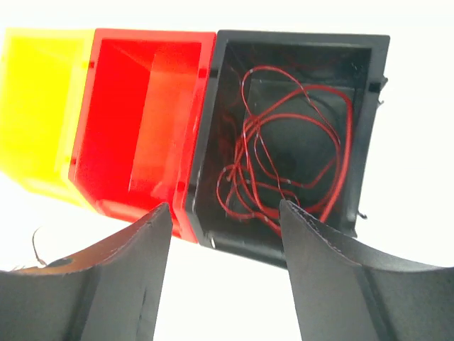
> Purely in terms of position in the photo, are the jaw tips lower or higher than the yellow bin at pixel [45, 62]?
lower
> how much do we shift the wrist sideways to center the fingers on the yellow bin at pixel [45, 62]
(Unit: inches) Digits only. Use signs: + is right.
-8.3
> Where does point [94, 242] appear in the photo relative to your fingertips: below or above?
below
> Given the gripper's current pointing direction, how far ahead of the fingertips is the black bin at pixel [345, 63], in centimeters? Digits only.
11.5
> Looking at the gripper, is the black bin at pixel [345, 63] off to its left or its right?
right
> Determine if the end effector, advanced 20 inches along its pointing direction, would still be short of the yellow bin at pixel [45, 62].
no
